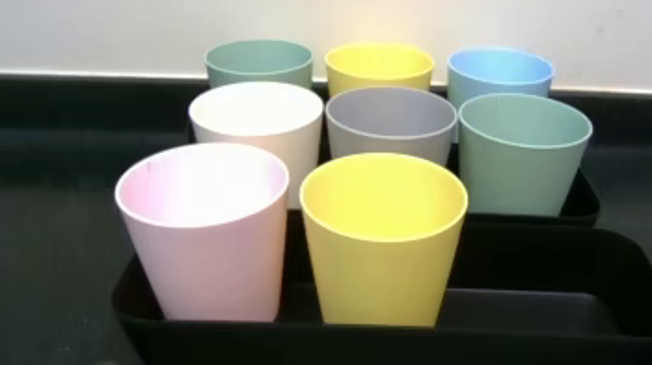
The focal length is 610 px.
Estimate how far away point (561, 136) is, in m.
0.366
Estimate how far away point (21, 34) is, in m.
0.456
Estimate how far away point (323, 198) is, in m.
0.284
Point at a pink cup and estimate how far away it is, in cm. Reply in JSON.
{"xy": [203, 233], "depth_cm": 24.8}
